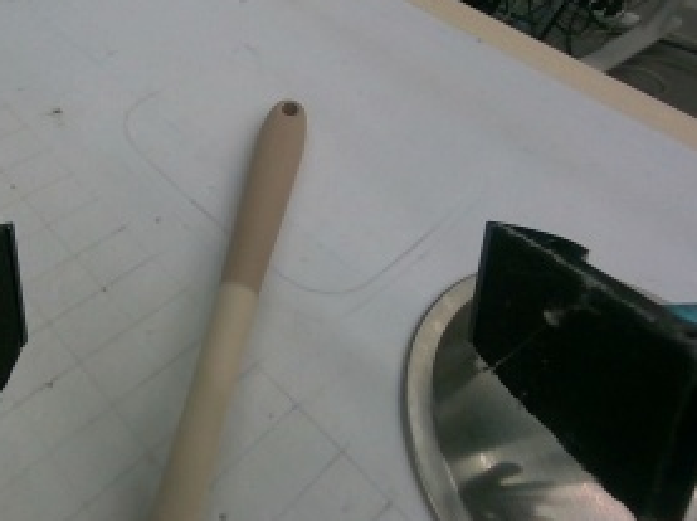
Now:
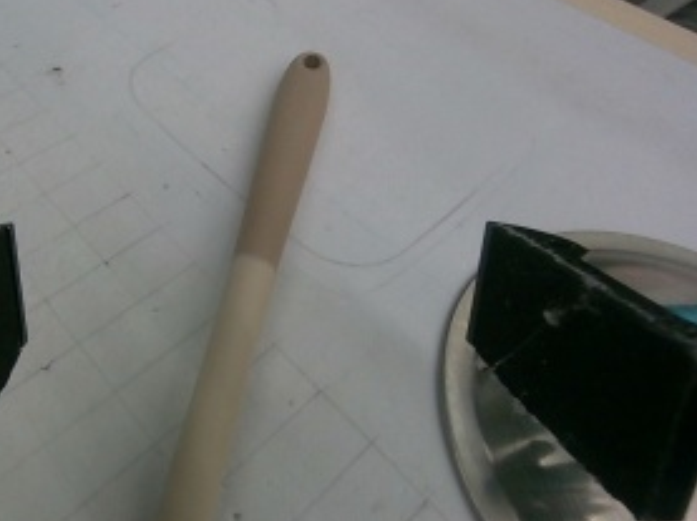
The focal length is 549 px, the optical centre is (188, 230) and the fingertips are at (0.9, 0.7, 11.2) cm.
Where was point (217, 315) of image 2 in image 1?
[205, 337]
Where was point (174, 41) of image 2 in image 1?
[165, 87]
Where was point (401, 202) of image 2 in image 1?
[369, 236]
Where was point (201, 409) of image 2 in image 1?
[192, 417]
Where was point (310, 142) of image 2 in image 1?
[288, 182]
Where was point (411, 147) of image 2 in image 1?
[378, 187]
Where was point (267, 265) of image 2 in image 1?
[250, 292]
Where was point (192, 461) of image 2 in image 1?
[184, 464]
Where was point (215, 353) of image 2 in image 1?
[203, 370]
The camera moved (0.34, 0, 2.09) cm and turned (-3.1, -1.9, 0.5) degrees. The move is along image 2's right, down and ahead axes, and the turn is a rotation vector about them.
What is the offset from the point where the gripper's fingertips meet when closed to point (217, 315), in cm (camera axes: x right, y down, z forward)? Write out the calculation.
Match in image 1: (205, 337)
Lens distortion: small
Corrected for the turn = (205, 337) rotated by (3.1, 1.9, -0.5) degrees = (224, 306)
Disparity in y = 306 - 315 = -9 px, too small to triangulate
Estimated depth ≈ 16.4 cm
Right of the camera = (x - centre x) · depth / focal length = (217 - 188) · 16.4 / 549 = 0.9 cm
Down from the camera = (y - centre y) · depth / focal length = (315 - 230) · 16.4 / 549 = 2.5 cm
From the fingertips = (right, down, depth) - fingertips = (0.9, 2.5, 16.4) - (0.9, 0.7, 11.2) = (0.0, 1.8, 5.2) cm
Between the fingers? no
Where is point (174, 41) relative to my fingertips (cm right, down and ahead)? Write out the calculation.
Match in image 1: (165, 87)
Lens distortion: small
Corrected for the turn = (165, 87) rotated by (3.1, 1.9, -0.5) degrees = (182, 55)
Disparity in y = 55 - 41 = 14 px
Pixels from centre = 55 - 230 = -175 px
Depth = (focal length · move down - pixels from centre · move ahead) / disparity = (549 · 0 - (-175) · 2.09) / 14 = (0 - (-365.75)) / 14 = 365.75 / 14 = 26.1 cm
Right of the camera = (x - centre x) · depth / focal length = (174 - 188) · 26.1 / 549 = -0.7 cm
Down from the camera = (y - centre y) · depth / focal length = (41 - 230) · 26.1 / 549 = -9.0 cm
From the fingertips = (right, down, depth) - fingertips = (-0.7, -9.0, 26.1) - (0.9, 0.7, 11.2) = (-1.6, -9.7, 14.9) cm
Between the fingers? no
